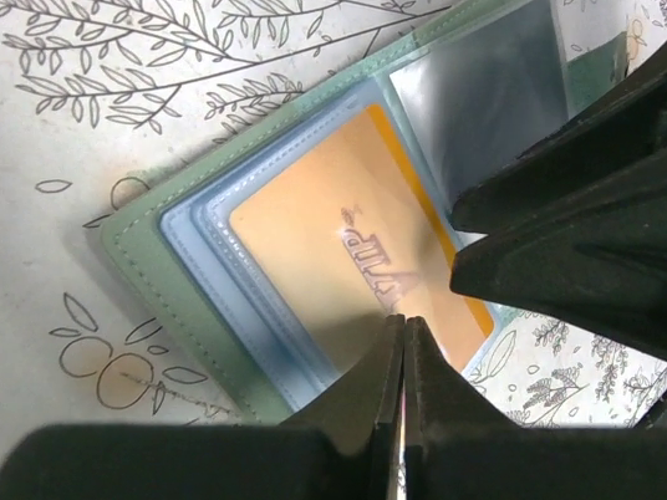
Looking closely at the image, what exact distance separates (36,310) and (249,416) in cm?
5.4

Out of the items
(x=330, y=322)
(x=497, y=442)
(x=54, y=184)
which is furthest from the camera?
(x=330, y=322)

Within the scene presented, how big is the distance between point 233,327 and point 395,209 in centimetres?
5.5

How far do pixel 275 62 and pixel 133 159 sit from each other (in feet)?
0.143

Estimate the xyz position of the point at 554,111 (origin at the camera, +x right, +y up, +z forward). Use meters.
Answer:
(0.085, 0.054, 0.196)

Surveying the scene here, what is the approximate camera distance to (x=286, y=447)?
0.108ft

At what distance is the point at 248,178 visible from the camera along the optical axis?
129 millimetres

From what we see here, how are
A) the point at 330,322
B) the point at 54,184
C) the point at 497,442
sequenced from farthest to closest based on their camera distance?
the point at 330,322 > the point at 54,184 > the point at 497,442

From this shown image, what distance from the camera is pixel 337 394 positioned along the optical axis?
9.0 cm

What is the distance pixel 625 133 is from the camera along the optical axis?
0.142 metres

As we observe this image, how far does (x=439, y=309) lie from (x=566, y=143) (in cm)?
6.2

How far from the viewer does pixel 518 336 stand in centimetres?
19.5

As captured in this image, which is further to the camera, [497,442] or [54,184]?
[54,184]

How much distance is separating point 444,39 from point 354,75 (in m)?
0.036

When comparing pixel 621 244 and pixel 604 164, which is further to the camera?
pixel 604 164

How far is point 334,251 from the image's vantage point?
0.466ft

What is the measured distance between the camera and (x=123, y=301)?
0.418ft

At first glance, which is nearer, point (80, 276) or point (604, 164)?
point (80, 276)

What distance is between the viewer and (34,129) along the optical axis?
118 mm

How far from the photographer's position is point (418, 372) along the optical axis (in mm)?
98

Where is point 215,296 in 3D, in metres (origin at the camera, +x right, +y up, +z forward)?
(-0.026, -0.011, 0.129)

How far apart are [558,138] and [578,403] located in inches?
4.98

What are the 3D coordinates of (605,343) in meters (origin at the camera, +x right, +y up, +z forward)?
(0.122, -0.042, 0.225)
